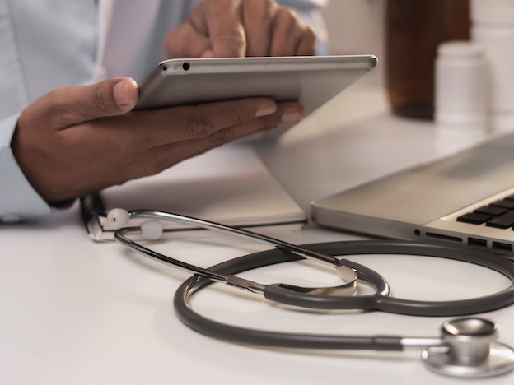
<question>Is the tablet computer farther from the camera than the white pill bottle @ (507, 42)?</question>
<answer>no</answer>
<question>Based on this photo, what's the distance between the white pill bottle @ (507, 42) and the tablet computer @ (252, 80) (centimeters)? A rough figure will do.</question>
<answer>40 centimetres</answer>
<question>nearer the camera? the stethoscope tubing or the surface at (44, 65)</question>
<answer>the stethoscope tubing</answer>
<question>please estimate depth for the stethoscope
Report lengths in centimeters. A rough figure will do.</question>
<answer>51 centimetres</answer>
<question>Report the depth value at the surface at (76, 118). Report lengths in centimeters. A rough figure will do.</question>
<answer>68 centimetres</answer>
